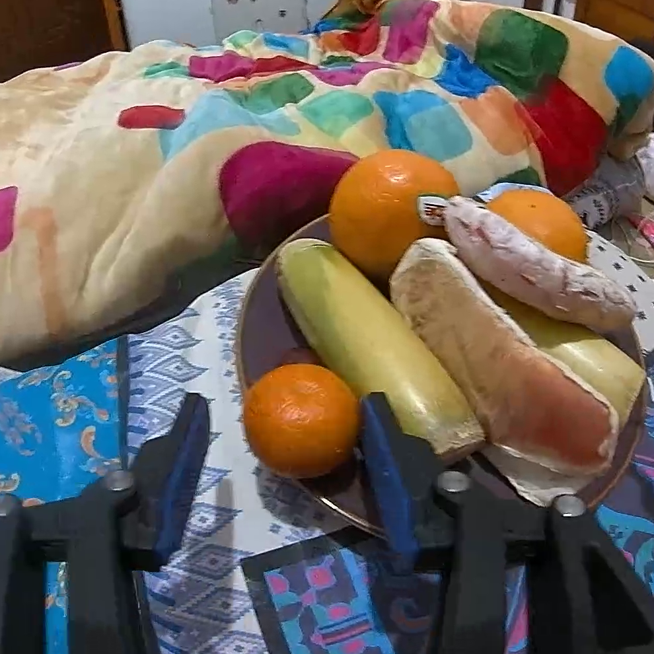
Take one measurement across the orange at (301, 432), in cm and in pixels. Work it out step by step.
Actual span ≈ 3.5 cm
Edge pixels: (301, 363), (301, 477)
Span in pixels = 477 - 363 = 114 px
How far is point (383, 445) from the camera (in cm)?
9.2
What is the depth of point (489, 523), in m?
0.061
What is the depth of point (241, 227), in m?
0.329
